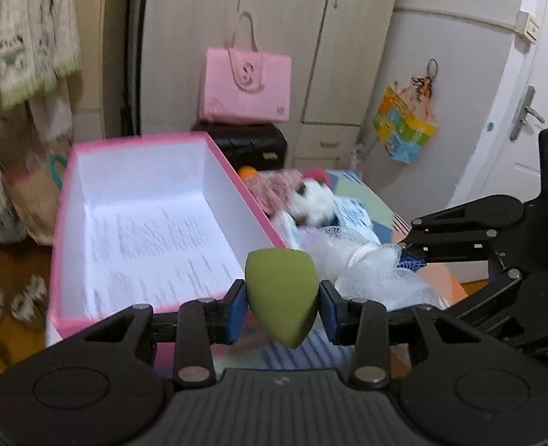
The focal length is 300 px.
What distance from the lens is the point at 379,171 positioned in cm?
130.7

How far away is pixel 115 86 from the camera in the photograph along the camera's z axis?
1.064 m

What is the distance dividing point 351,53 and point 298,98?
31.4 centimetres

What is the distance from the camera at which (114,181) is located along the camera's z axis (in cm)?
39.4

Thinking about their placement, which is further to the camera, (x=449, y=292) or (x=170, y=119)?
(x=170, y=119)

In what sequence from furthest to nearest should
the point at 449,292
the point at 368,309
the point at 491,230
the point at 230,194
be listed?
the point at 449,292 > the point at 230,194 > the point at 491,230 > the point at 368,309

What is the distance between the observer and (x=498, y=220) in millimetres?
160

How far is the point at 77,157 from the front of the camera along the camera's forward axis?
340 mm

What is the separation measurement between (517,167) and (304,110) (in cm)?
93.1

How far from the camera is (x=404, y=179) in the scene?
3.770 ft

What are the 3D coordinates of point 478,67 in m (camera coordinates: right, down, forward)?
(0.668, -0.507, 0.714)

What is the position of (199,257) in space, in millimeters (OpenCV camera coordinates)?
(-94, 44, 372)

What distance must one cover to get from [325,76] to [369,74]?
230 mm

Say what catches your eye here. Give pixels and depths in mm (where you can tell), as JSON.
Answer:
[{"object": "black case", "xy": [253, 145], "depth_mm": 1006}, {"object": "open pink box", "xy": [67, 210], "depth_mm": 272}, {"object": "green teardrop makeup sponge", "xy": [282, 290], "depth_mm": 139}, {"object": "patchwork bed cover", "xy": [373, 206]}, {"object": "pink bag", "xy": [247, 85], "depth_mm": 961}, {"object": "white plush toy", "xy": [313, 202], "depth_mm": 427}]

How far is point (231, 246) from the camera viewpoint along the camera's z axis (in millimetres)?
385

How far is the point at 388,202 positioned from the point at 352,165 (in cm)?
25.3

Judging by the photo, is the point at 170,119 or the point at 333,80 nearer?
the point at 170,119

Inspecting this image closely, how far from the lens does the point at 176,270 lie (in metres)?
0.348
